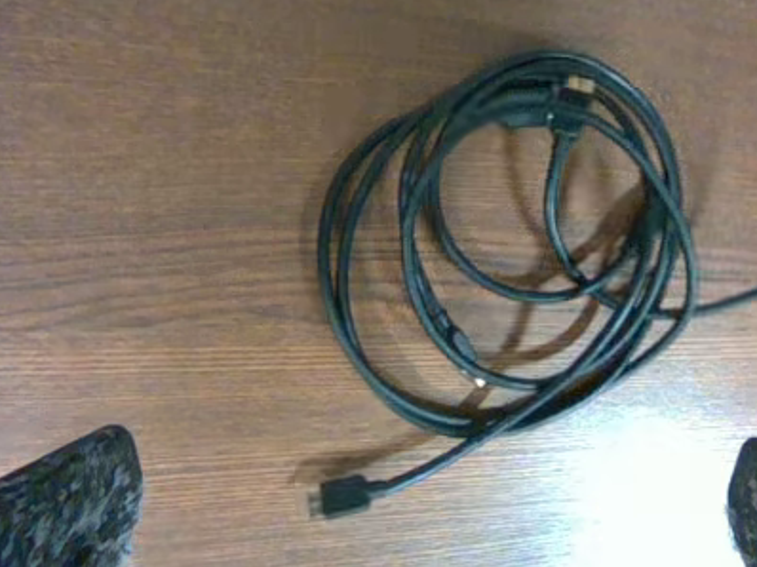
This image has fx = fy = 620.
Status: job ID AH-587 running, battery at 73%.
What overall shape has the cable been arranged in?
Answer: Loose, roughly round loops
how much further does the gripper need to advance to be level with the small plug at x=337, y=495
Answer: Approx. 13 cm.
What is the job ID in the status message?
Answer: AH-587
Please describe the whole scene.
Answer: A dark cable lies loosely coiled on a brown wood-grain surface, with a connector sticking out near the bottom. Dark, speckled gripper tips show at the lower left and lower right edges. Light reflects brightly off the surface at the lower right.
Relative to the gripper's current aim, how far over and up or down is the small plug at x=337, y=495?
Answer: Approximately 5 cm to the left and 15 cm down.
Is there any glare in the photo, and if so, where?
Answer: Yes, at the lower right
